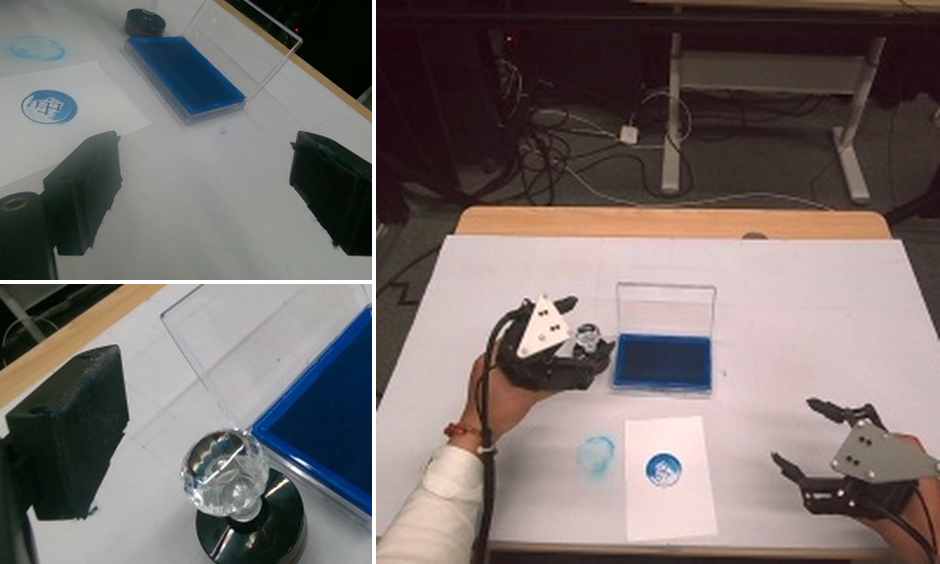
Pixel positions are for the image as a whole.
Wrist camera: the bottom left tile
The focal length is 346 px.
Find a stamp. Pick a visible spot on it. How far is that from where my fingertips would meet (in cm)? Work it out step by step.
Where the fingertips would meet: at (249, 374), depth ≈ 10.8 cm
Stamp: at (228, 474), depth ≈ 12.7 cm
Ahead = object depth - fingertip depth = 12.7 - 10.8 = 1.9 cm
Right of the fingertips ≈ -0.7 cm
Down from the fingertips ≈ 3.6 cm
Straight-line distance = √(ahead² + right² + down²) = √(1.9² + (-0.7)² + 3.6²) = 4.1 cm
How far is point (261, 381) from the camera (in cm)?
22.6
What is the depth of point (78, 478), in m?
0.076
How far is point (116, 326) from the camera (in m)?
0.349
